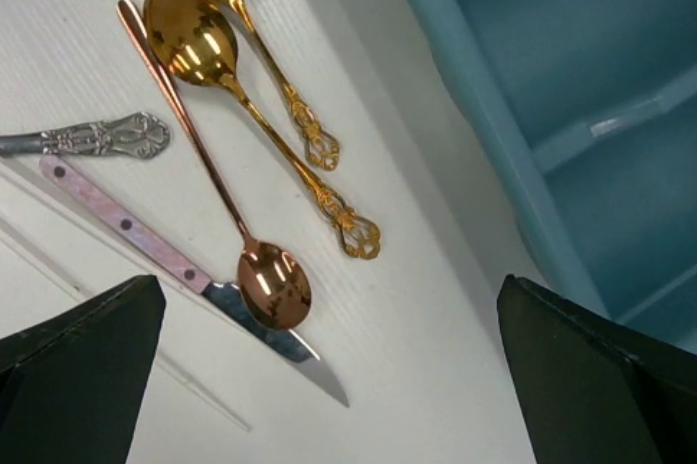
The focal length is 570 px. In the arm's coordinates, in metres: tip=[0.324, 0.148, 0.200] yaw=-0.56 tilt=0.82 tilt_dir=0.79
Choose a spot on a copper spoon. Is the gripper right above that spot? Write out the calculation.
Copper spoon: pixel (275, 284)
Spot straight below the gripper: (258, 224)
Gap right in the image ~ 0.007 m
Gap up in the image ~ -0.033 m
Image right, in the arm's axes = (cos(yaw), sin(yaw)) = (cos(-0.56), sin(-0.56)) = (0.847, -0.531)
Image up, in the arm's axes = (-sin(yaw), cos(yaw)) = (0.531, 0.847)
Move = gap right * image right + gap up * image up = 0.007 * (0.847, -0.531) + (-0.033) * (0.531, 0.847) = (-0.012, -0.032) m
Goal = tip + move = (0.324, 0.148) + (-0.012, -0.032) = (0.312, 0.116) m
Distance to move = sqrt((-0.012)**2 + (-0.032)**2) = 0.034 m
Lined up (within 0.02 m)? 0.034 >= 0.02, so no
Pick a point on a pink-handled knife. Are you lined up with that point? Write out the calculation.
Pink-handled knife: pixel (123, 219)
Spot straight below the gripper: (258, 224)
Gap right in the image ~ -0.079 m
Gap up in the image ~ 0.005 m
Image right, in the arm's axes = (cos(yaw), sin(yaw)) = (cos(-0.56), sin(-0.56)) = (0.847, -0.531)
Image up, in the arm's axes = (-sin(yaw), cos(yaw)) = (0.531, 0.847)
Move = gap right * image right + gap up * image up = -0.079 * (0.847, -0.531) + 0.005 * (0.531, 0.847) = (-0.064, 0.046) m
Goal = tip + move = (0.324, 0.148) + (-0.064, 0.046) = (0.260, 0.194) m
Distance to move = sqrt((-0.064)**2 + 0.046**2) = 0.079 m
Lined up (within 0.02 m)? 0.079 >= 0.02, so no
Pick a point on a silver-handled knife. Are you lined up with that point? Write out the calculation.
Silver-handled knife: pixel (87, 137)
Spot straight below the gripper: (258, 224)
Gap right in the image ~ -0.096 m
Gap up in the image ~ 0.052 m
Image right, in the arm's axes = (cos(yaw), sin(yaw)) = (cos(-0.56), sin(-0.56)) = (0.847, -0.531)
Image up, in the arm's axes = (-sin(yaw), cos(yaw)) = (0.531, 0.847)
Move = gap right * image right + gap up * image up = -0.096 * (0.847, -0.531) + 0.052 * (0.531, 0.847) = (-0.054, 0.095) m
Goal = tip + move = (0.324, 0.148) + (-0.054, 0.095) = (0.270, 0.243) m
Distance to move = sqrt((-0.054)**2 + 0.095**2) = 0.109 m
Lined up (within 0.02 m)? 0.109 >= 0.02, so no
